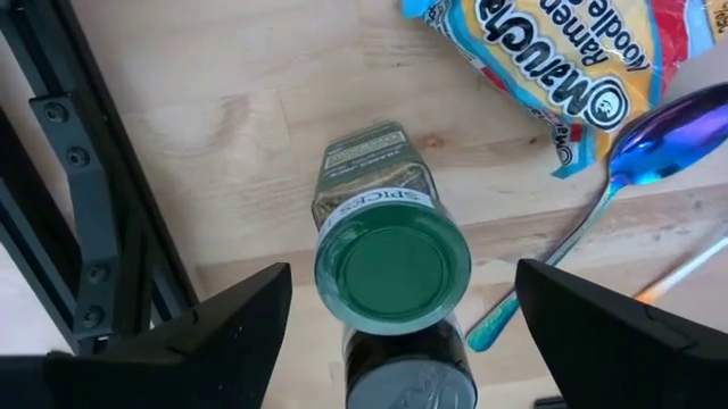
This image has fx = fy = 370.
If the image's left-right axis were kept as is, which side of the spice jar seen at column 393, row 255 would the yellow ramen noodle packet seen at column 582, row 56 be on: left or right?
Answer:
Right
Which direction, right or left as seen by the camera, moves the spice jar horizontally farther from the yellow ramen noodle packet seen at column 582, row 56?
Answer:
Left
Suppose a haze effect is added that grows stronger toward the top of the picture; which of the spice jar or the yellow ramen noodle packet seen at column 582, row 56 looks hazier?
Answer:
The yellow ramen noodle packet
